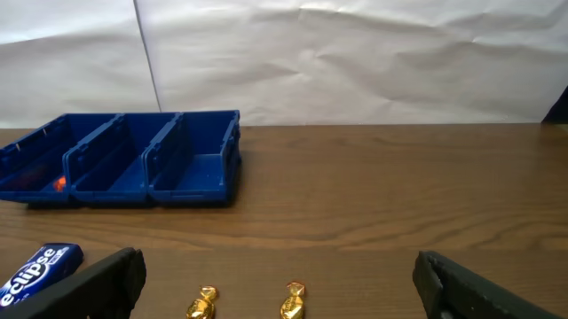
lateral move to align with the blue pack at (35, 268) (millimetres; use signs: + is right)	-239
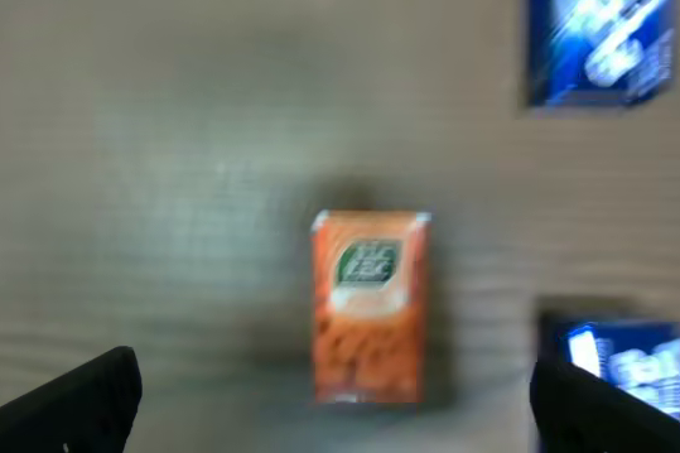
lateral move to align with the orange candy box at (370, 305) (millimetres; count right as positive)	11
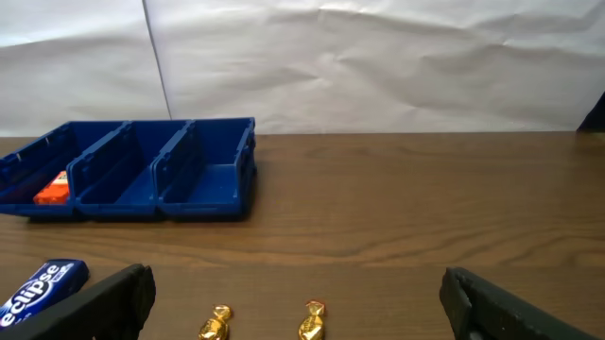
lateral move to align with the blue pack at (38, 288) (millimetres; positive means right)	-237
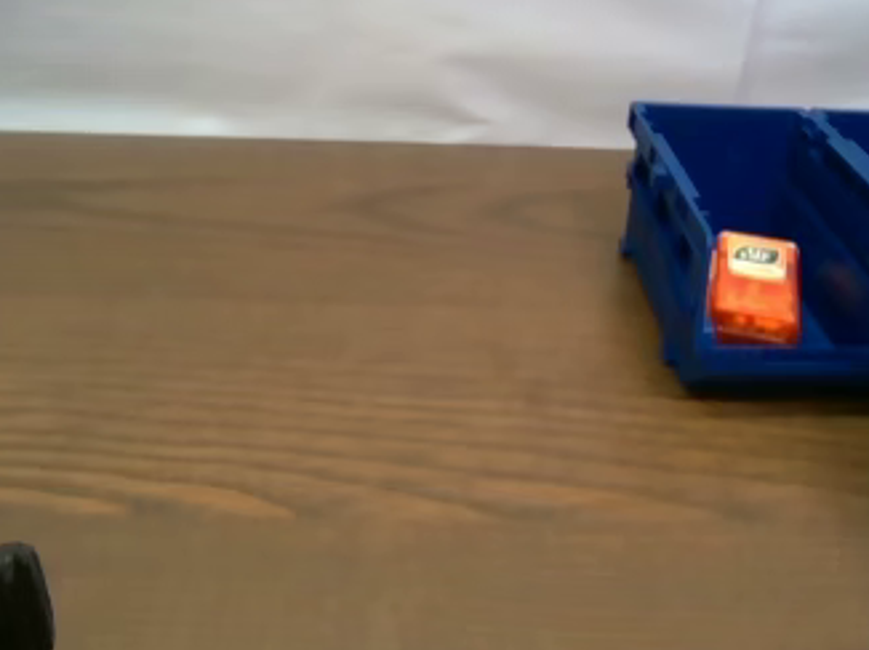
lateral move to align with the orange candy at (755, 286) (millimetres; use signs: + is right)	120
